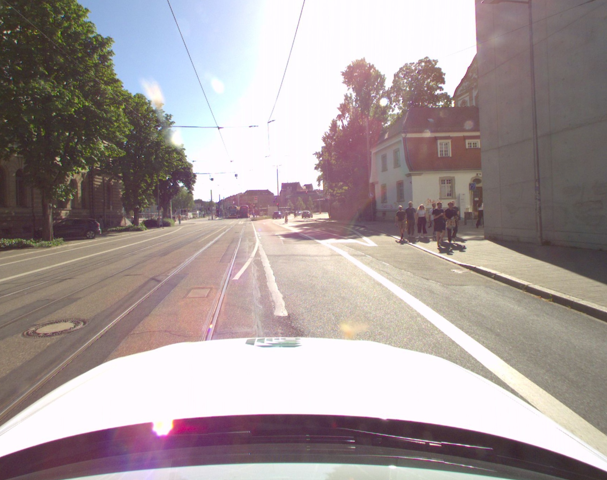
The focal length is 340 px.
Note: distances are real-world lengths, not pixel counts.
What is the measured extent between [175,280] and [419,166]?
26679 millimetres

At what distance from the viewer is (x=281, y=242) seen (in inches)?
657

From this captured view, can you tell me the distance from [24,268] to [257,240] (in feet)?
32.8

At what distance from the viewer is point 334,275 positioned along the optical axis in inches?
327

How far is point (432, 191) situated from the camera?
30633 mm

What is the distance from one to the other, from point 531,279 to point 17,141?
26.2m

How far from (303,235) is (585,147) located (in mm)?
13393

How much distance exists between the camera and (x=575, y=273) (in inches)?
312

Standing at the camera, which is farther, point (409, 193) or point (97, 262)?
point (409, 193)

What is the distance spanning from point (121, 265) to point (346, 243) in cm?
963

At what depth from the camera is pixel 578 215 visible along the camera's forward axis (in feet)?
38.0

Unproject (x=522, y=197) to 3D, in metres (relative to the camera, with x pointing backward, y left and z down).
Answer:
(-13.72, -8.21, -1.67)

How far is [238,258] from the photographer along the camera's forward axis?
11.1m

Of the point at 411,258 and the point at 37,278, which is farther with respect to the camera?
the point at 411,258

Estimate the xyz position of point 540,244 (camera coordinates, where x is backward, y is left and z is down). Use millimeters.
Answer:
(-12721, -8088, 79)

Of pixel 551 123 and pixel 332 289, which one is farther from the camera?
pixel 551 123

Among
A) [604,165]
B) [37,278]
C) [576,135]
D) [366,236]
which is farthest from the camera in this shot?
[366,236]

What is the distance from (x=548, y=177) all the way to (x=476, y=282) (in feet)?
23.9

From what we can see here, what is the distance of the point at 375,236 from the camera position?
19573 mm

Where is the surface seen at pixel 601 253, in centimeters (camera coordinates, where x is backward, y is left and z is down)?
(-1038, -815, 29)

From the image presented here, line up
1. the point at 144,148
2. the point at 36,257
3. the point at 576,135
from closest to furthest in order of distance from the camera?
1. the point at 576,135
2. the point at 36,257
3. the point at 144,148

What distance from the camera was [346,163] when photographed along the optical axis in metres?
54.7

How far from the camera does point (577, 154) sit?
1141 centimetres
